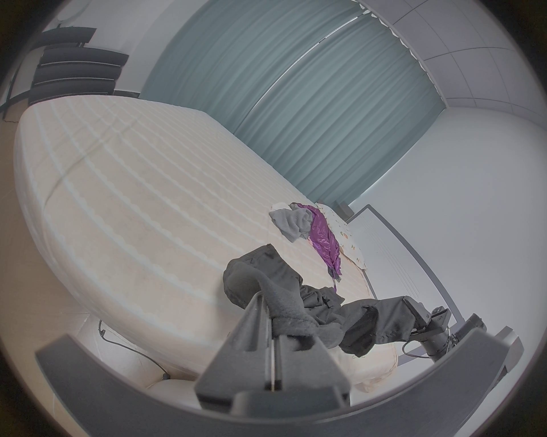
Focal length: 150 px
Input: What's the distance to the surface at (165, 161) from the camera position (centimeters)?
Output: 38.4
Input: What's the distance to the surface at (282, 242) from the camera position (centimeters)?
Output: 55.4
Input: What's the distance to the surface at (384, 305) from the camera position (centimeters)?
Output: 19.4
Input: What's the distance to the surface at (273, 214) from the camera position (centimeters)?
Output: 62.1
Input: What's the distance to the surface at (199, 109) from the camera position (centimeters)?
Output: 139.9
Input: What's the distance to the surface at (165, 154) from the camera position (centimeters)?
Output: 40.0
